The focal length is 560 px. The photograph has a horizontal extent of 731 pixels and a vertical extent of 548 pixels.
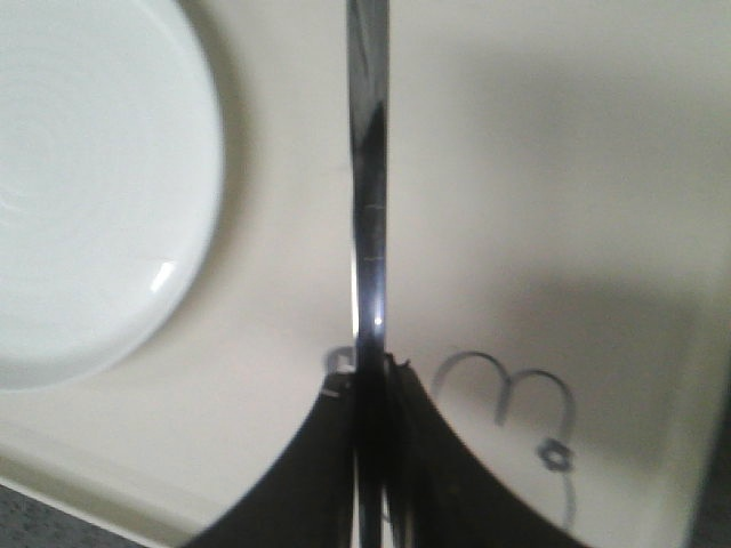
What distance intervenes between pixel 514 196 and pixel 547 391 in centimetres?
7.0

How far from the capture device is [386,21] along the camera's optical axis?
0.12 metres

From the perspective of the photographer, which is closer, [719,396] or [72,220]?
[719,396]

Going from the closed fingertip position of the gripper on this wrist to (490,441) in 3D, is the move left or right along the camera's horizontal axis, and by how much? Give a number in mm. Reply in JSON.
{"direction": "right", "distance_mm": 43}

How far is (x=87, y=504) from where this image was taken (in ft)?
0.75

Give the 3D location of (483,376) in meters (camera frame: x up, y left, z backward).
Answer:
(-0.042, -0.044, -0.204)

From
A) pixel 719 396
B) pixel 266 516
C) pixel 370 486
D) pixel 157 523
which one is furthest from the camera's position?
pixel 157 523

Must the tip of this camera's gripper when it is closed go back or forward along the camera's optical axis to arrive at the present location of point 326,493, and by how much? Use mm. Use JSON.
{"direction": "back", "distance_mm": 44}

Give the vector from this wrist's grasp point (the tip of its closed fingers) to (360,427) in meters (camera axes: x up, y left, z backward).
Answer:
(0.002, 0.003, 0.016)

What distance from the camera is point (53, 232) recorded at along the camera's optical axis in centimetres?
22.6

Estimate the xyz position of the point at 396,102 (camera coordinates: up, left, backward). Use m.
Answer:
(0.058, -0.013, -0.207)

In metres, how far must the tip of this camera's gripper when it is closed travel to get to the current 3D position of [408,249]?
0.10

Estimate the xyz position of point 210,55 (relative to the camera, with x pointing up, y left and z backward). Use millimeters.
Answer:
(79, 58, -218)

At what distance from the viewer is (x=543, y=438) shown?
0.20 meters

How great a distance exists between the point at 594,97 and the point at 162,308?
0.17 metres

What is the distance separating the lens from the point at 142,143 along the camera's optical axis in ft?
0.72

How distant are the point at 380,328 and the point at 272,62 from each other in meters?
0.14

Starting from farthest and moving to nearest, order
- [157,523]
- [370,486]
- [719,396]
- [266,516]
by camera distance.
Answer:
[157,523], [719,396], [370,486], [266,516]

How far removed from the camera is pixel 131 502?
8.87 inches

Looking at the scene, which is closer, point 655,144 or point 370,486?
point 370,486

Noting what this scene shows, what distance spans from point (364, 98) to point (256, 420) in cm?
14.5

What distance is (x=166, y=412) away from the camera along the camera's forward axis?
0.22 metres

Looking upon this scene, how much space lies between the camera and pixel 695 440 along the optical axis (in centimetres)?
19.3

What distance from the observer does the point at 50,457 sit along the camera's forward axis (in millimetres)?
231

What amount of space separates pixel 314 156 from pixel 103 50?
93 millimetres

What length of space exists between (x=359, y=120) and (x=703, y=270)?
143 mm

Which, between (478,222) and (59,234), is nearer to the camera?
(478,222)
